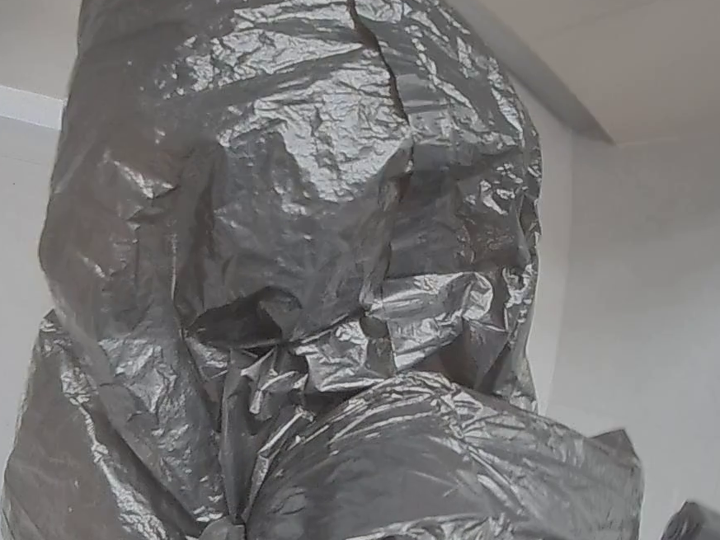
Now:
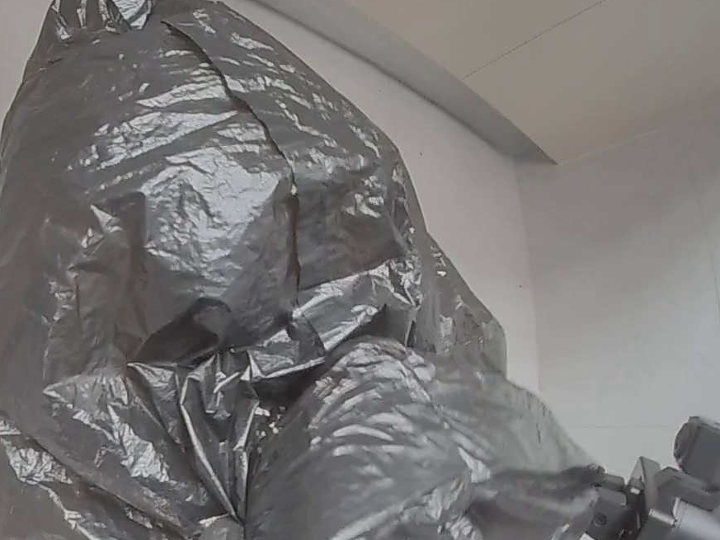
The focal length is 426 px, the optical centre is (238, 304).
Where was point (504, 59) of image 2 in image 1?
[574, 31]
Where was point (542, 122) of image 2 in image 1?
[605, 100]
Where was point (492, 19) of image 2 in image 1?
out of view
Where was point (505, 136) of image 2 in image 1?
[567, 107]
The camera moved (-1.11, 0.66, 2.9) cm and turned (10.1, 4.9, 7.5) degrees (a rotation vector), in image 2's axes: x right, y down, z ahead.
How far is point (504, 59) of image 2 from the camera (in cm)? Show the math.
Same point in image 1: (574, 31)
Lens distortion: too large to triangulate
Depth by eye ~ 55.8 cm
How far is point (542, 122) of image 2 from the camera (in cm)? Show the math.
Same point in image 1: (605, 100)
Lens distortion: too large to triangulate
Depth by eye ~ 68.7 cm
